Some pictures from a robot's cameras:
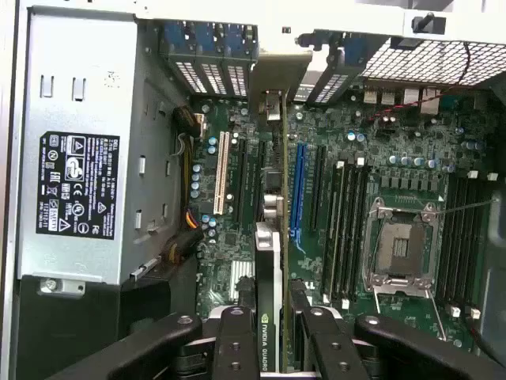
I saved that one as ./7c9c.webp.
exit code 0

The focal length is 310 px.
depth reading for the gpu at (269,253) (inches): 5.4
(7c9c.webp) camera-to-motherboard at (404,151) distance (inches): 13.0
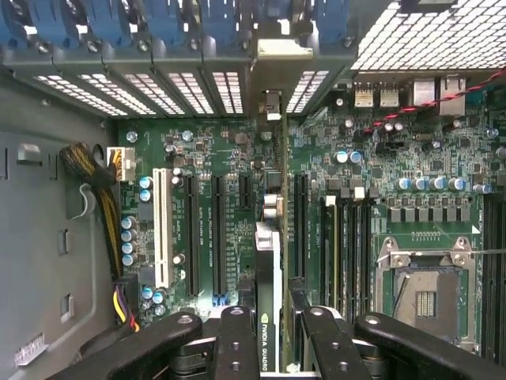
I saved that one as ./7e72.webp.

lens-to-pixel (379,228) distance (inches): 9.3
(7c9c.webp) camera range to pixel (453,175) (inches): 12.8
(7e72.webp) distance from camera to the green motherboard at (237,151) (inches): 9.2
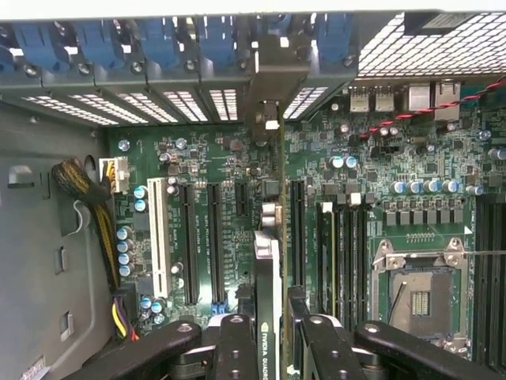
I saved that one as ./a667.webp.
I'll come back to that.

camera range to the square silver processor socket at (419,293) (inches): 9.5
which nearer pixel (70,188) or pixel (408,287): pixel (70,188)
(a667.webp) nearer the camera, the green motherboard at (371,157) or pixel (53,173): pixel (53,173)
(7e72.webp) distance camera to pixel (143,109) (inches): 8.0
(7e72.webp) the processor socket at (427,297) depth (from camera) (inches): 9.3
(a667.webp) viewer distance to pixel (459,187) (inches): 9.4
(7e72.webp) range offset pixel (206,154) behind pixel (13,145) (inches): 3.7
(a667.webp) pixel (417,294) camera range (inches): 9.5
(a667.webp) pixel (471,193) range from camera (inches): 9.3
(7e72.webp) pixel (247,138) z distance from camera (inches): 9.2
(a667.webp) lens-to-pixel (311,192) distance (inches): 9.2
